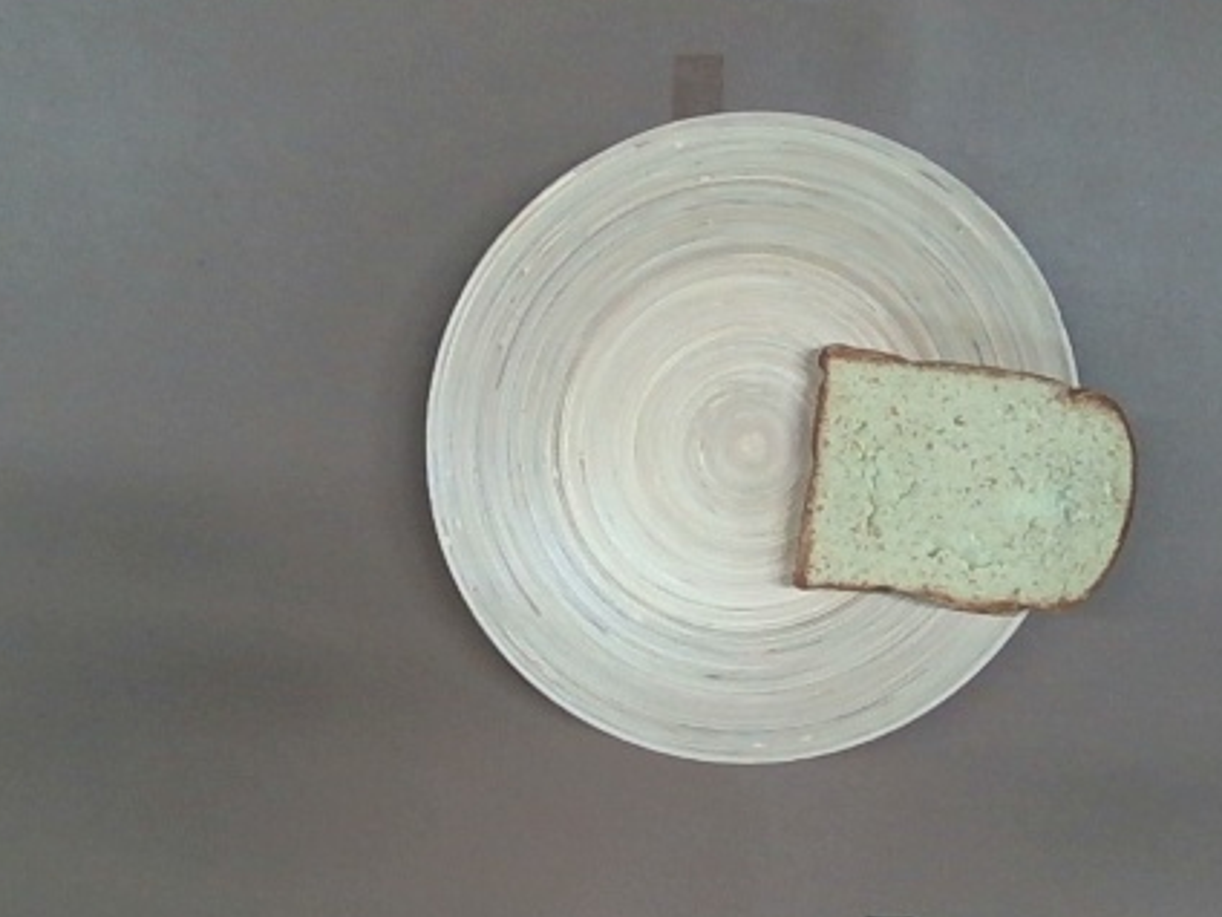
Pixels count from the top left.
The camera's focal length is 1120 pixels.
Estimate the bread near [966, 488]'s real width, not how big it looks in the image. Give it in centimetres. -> 13.9cm.
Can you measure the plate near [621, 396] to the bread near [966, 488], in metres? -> 0.167m.
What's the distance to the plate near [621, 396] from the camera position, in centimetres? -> 54.0cm.
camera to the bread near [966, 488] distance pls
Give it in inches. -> 20.0in.
